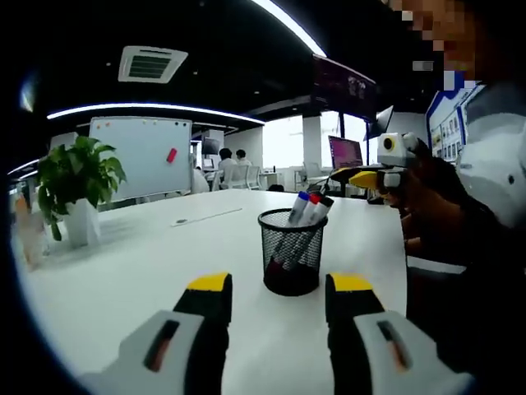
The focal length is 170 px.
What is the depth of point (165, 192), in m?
1.200
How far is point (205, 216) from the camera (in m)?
0.588
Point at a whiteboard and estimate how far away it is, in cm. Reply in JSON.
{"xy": [143, 141], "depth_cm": 95.4}
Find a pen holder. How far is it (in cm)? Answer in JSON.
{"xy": [291, 248], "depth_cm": 19.0}
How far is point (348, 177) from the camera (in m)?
0.277
